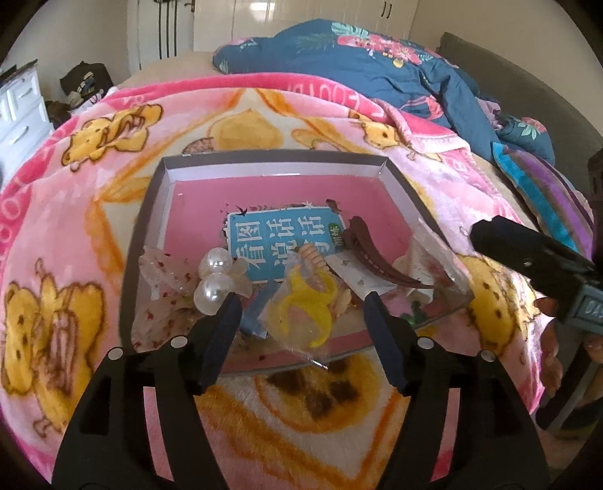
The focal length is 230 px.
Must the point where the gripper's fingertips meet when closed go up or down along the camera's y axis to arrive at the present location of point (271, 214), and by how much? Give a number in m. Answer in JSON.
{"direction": "up", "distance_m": 0.062}

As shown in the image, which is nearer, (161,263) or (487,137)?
(161,263)

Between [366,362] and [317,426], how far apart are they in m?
0.066

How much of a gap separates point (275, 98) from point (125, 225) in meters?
0.360

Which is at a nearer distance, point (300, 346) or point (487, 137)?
point (300, 346)

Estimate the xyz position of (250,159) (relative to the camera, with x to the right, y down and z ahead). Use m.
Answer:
(-0.061, -0.097, 0.262)

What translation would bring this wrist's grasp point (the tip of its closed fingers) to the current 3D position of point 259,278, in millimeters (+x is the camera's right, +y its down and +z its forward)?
(-36, -2, 65)

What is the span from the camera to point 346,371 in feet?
0.520

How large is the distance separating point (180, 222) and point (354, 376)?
0.219 meters

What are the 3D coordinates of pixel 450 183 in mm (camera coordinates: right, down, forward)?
(263, -99, 339)

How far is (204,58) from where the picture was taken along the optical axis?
2.715 ft

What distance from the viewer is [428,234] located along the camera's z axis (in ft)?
0.691

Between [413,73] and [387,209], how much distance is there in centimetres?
44.5

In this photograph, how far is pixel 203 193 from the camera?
0.248 m

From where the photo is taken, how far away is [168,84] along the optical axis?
0.411 metres

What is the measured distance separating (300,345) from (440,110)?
0.707 meters

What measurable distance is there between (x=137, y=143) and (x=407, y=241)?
1.412 ft

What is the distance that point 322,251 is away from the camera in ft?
0.735

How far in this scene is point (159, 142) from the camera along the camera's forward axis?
0.980ft

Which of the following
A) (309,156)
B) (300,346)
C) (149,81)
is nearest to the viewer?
(300,346)

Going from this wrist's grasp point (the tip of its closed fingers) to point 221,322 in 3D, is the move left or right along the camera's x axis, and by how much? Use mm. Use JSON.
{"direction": "left", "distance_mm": 32}

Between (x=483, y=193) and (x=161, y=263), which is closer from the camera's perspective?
(x=161, y=263)

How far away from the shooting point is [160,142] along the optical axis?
11.78 inches

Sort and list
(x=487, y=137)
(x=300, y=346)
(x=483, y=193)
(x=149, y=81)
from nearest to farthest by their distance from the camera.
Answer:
(x=300, y=346)
(x=483, y=193)
(x=487, y=137)
(x=149, y=81)

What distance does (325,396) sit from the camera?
0.144 meters

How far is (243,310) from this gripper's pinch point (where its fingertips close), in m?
0.044

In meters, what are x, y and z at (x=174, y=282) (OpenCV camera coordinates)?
(-0.089, 0.030, 0.143)
